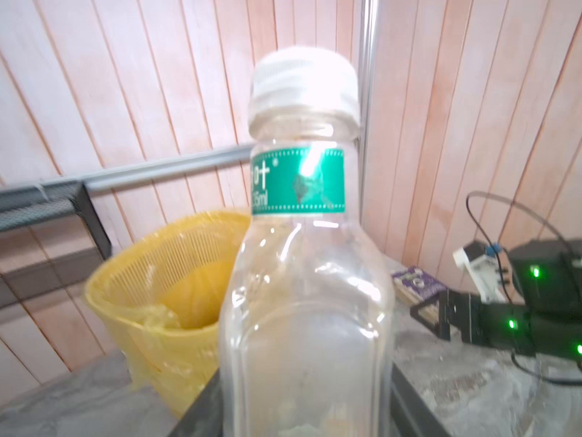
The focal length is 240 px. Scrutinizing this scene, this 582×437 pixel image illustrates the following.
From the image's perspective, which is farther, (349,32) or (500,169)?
(349,32)

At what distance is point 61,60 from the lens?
445mm

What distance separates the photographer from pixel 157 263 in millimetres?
436

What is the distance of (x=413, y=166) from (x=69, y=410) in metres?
0.97

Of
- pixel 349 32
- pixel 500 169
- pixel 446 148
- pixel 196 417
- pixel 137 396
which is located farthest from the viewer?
pixel 349 32

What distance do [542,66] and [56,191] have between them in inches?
36.15

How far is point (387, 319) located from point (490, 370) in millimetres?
612

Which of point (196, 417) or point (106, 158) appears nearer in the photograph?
point (196, 417)

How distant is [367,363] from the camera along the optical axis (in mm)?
69

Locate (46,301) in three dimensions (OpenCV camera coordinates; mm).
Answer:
(-497, 159, 526)

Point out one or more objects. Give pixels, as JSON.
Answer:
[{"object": "green neck band", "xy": [298, 181]}]

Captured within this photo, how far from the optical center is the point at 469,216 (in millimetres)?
629

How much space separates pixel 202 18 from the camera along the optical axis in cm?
52.9

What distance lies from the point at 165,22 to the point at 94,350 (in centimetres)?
69.1

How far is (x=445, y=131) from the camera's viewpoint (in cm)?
62.5

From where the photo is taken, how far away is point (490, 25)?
0.50 metres

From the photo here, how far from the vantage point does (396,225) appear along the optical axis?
83.0cm

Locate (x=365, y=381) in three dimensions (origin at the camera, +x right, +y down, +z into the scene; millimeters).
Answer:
(22, 44, 68)
